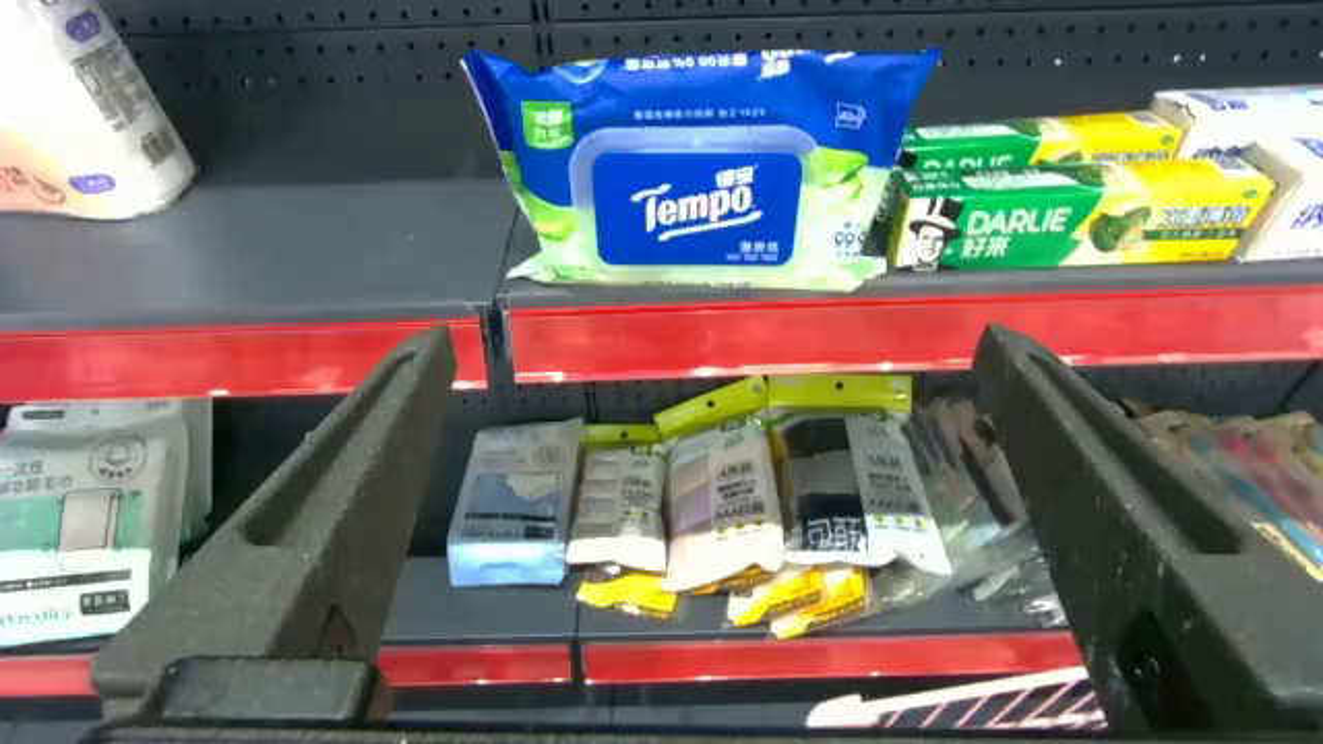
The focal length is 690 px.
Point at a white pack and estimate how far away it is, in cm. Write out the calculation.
Pixel: (1284, 236)
Endpoints: (1279, 139), (1279, 259)
Apparent size = 259 − 139 = 120 px
Actual size ≈ 6.2 cm
Depth = focal length × actual size ÷ apparent size = 690 × 6.2 ÷ 120 = 35.6 cm
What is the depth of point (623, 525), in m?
0.701
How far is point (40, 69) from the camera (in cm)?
38.8
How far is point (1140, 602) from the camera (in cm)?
8.2
